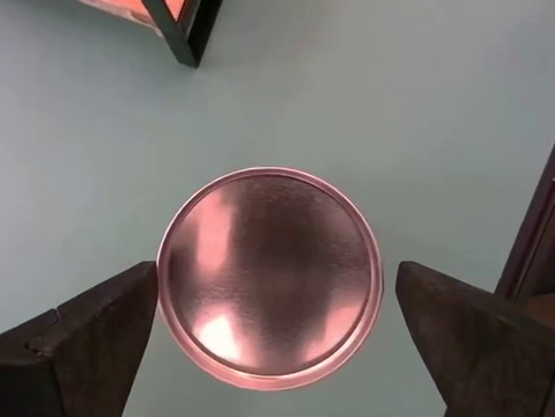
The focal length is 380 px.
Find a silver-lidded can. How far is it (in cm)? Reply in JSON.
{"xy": [269, 271], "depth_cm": 10.3}
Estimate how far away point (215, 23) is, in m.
0.202
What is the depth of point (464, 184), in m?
0.202
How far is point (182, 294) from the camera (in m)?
0.107
